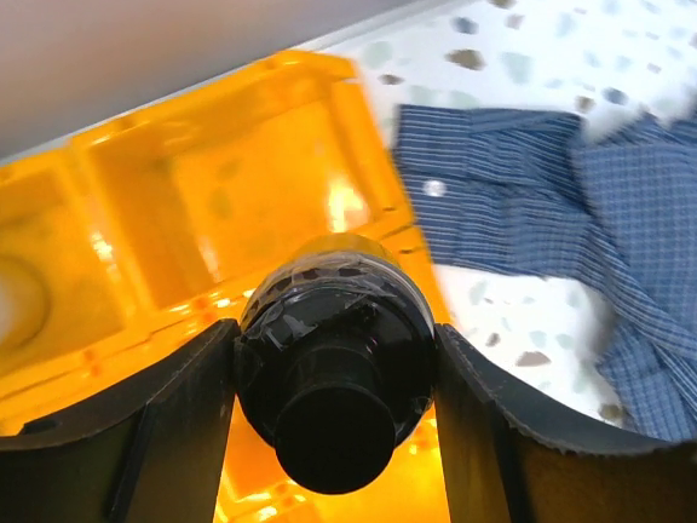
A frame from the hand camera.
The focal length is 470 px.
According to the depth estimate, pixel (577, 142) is 327 millimeters from the camera.
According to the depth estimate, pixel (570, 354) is 371 millimeters from the camera.
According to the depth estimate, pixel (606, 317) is 372 millimeters from the camera.
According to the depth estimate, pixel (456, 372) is 107 millimeters from the camera.
